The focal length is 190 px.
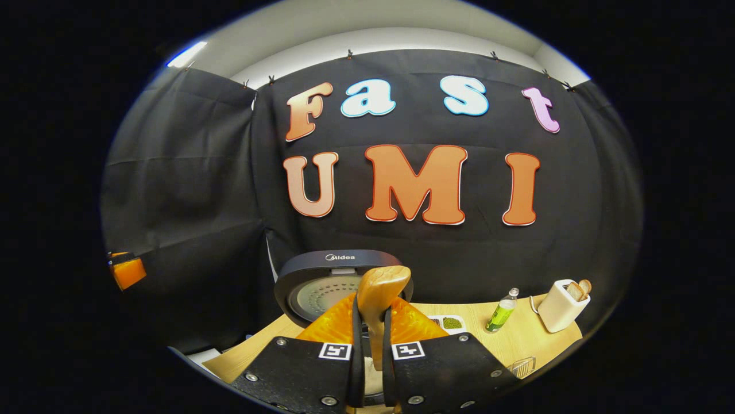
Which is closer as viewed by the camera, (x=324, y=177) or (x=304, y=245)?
(x=324, y=177)

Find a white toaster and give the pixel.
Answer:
(560, 305)

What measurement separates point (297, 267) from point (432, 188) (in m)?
0.530

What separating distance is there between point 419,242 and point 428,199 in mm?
185

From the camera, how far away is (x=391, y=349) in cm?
6.4

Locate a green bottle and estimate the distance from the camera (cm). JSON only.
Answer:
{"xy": [501, 313], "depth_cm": 35.2}

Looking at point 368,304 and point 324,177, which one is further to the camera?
point 324,177

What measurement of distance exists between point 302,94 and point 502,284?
1378mm

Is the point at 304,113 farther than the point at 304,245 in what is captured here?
No

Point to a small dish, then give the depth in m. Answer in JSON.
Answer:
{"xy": [451, 323], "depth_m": 0.470}

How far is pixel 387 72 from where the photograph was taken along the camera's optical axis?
583mm

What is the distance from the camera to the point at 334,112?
0.680 m

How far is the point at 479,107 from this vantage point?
0.503 metres

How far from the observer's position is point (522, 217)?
20.33 inches

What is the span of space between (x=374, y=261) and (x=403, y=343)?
162 mm

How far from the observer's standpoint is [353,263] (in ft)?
0.723

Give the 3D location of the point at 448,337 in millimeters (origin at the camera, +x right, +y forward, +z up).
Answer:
(40, 65, -72)

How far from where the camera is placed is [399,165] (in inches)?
24.66

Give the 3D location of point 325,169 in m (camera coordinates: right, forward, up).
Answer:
(-0.179, 0.724, 0.195)

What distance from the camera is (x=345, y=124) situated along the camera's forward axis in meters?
0.671
